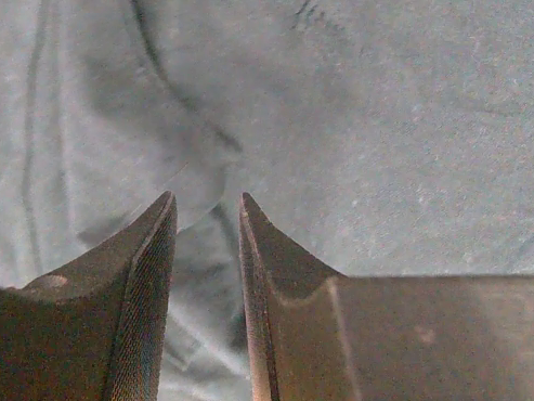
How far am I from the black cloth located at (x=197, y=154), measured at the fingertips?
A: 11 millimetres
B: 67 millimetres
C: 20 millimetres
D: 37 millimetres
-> D
